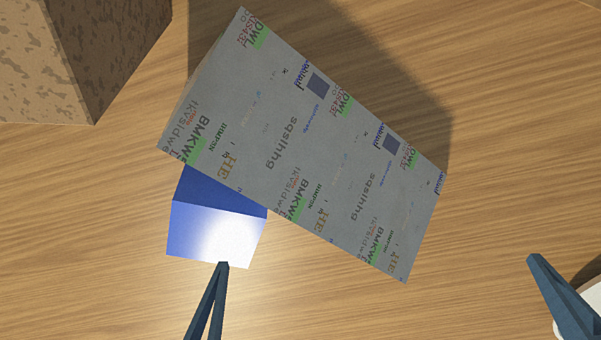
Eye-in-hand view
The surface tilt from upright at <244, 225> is 90 deg.
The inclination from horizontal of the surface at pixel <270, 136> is 49 deg.
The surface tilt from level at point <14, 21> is 0 deg.
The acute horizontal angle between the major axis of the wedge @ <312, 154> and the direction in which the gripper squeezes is 42 deg.
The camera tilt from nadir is 42 deg.
